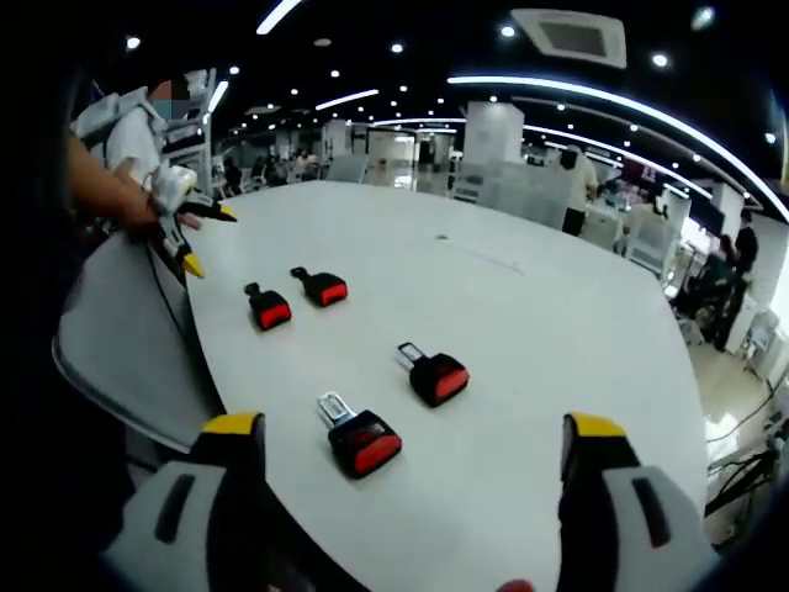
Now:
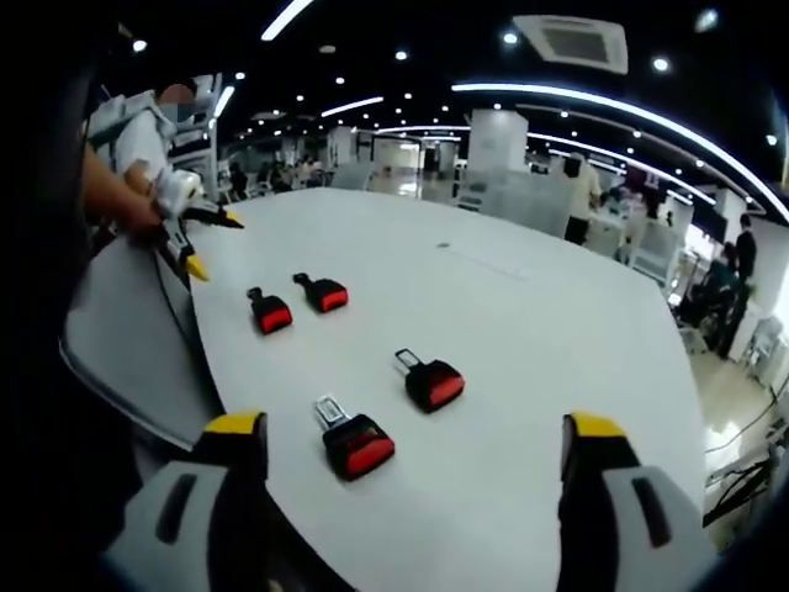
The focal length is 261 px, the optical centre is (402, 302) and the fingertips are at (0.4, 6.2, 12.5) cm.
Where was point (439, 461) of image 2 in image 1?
[445, 457]
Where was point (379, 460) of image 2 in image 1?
[385, 457]
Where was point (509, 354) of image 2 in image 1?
[510, 347]
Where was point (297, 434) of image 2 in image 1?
[301, 433]
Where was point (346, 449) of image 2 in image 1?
[353, 446]
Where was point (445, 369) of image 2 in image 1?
[450, 362]
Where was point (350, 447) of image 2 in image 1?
[357, 444]
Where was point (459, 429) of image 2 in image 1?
[464, 424]
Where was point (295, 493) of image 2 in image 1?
[301, 492]
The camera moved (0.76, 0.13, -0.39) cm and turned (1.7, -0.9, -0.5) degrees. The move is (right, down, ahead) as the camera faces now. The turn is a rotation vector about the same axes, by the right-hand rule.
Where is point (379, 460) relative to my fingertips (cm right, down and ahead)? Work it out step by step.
Match in image 1: (385, 457)
Lens distortion: too large to triangulate
Depth ≈ 18.8 cm
Right of the camera ≈ -2.0 cm
Down from the camera ≈ 13.2 cm
Offset = (right, down, depth) − fingertips = (-2.0, 13.2, 18.8) − (0.4, 6.2, 12.5) = (-2.4, 7.0, 6.3) cm
Between the fingers? no
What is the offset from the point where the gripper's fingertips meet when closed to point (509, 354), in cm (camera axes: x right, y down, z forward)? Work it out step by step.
Match in image 1: (510, 347)
Lens distortion: small
With the camera's turn undone = (510, 347) rotated by (-1.7, 0.9, 0.5) degrees = (515, 356)
Shift in x = 515 − 509 = 6 px, too small to triangulate
Depth ≈ 32.9 cm
Right of the camera ≈ 14.5 cm
Down from the camera ≈ 7.1 cm
Offset = (right, down, depth) − fingertips = (14.5, 7.1, 32.9) − (0.4, 6.2, 12.5) = (14.1, 0.9, 20.4) cm
Between the fingers? no
